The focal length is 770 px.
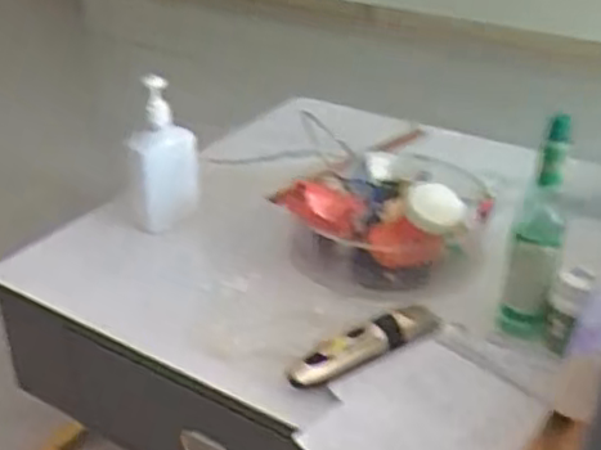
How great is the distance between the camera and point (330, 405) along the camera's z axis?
727mm

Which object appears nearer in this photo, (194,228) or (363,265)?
(363,265)

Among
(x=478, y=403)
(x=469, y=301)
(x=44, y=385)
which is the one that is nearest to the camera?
(x=478, y=403)

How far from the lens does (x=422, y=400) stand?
0.734 meters

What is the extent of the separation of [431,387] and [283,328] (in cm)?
16.9

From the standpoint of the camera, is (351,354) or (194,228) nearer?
(351,354)

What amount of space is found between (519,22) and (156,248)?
2013 millimetres

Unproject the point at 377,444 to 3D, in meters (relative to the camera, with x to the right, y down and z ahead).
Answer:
(0.069, 0.197, 0.699)

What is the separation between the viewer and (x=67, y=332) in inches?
34.38

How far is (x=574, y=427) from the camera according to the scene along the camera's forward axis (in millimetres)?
619

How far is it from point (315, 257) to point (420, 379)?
0.218m

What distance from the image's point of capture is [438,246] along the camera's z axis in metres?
0.842

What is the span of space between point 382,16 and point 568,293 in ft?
7.392

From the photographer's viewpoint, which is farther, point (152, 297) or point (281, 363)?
point (152, 297)

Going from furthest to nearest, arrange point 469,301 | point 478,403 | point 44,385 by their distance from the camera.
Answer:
point 44,385 → point 469,301 → point 478,403

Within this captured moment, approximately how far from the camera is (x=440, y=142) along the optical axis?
4.116 ft

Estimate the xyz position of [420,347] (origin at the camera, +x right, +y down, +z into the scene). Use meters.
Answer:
(0.124, 0.127, 0.805)

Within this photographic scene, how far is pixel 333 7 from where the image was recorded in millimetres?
2504

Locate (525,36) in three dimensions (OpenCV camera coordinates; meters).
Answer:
(0.797, -0.668, 2.771)

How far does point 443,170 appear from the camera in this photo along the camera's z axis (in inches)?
40.25

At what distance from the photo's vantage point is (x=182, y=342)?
0.839 meters

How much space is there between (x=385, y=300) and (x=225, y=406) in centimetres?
23.8

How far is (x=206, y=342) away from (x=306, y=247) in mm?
170
